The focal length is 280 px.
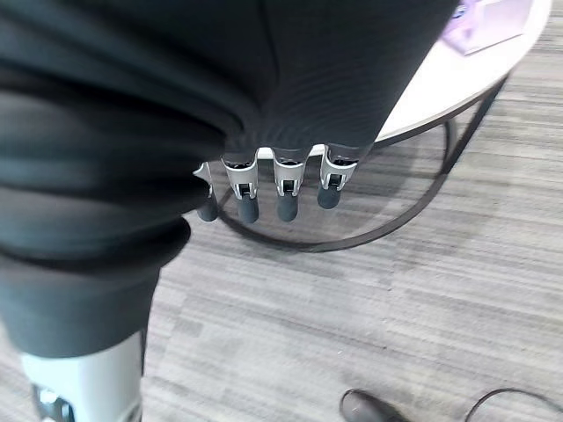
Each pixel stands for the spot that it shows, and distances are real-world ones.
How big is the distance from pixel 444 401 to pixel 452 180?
0.460 metres

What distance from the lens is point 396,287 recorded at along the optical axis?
59.0 cm

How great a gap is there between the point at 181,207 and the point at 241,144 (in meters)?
0.038

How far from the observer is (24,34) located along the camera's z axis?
37mm

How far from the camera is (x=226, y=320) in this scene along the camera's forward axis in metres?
0.652

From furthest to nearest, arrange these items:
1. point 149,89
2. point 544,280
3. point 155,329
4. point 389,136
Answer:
point 155,329 > point 544,280 > point 389,136 > point 149,89

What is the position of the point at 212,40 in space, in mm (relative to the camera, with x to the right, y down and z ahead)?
(-9, -31, 46)

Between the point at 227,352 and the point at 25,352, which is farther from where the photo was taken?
the point at 227,352

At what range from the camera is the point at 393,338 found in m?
0.560

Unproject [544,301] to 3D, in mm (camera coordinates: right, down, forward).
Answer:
(529, 148, 523)

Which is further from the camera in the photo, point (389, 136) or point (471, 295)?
point (471, 295)

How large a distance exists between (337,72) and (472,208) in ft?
2.308

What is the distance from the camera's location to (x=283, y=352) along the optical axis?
0.600 meters

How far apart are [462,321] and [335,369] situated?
0.871 feet

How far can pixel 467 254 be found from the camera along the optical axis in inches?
22.91

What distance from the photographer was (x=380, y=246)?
627 mm

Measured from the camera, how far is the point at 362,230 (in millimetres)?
653
